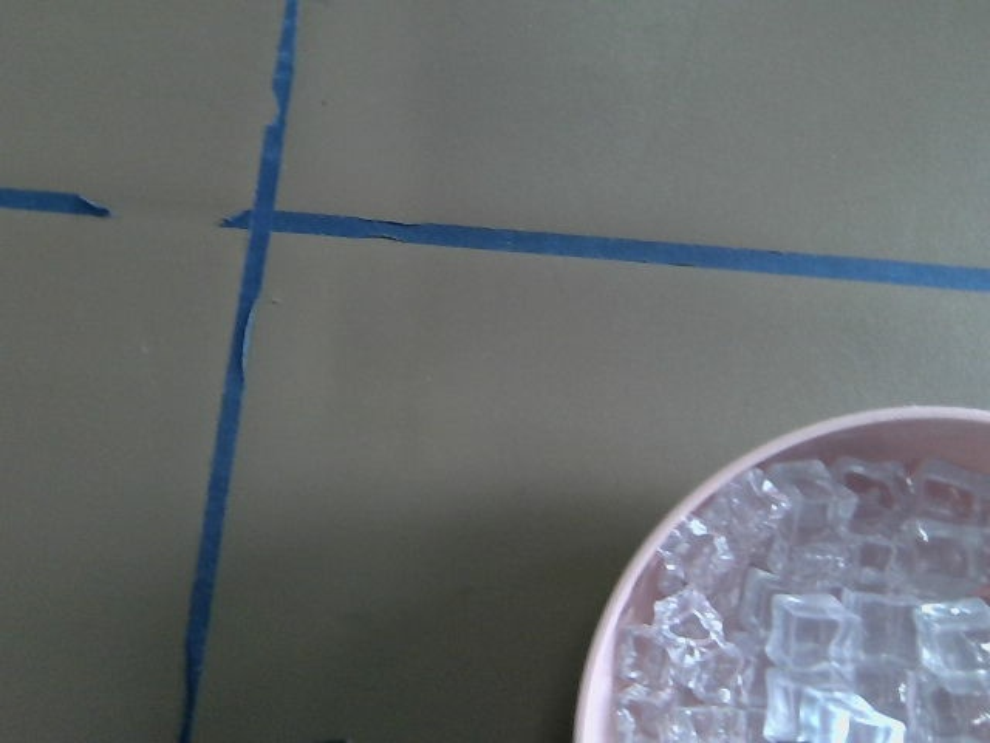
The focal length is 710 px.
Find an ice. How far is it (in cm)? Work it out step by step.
Position in the image: (812, 626)
Endpoints: (771, 633), (850, 633)
Size in the image = 850 - 771 = 79 px
Actual size ≈ 2.6 cm
Distance from the camera = focal length × actual size / size in the image = 710 × 2.6 / 79 = 23.4 cm
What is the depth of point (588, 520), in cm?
30.7
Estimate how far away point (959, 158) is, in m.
0.31
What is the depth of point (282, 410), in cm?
32.2
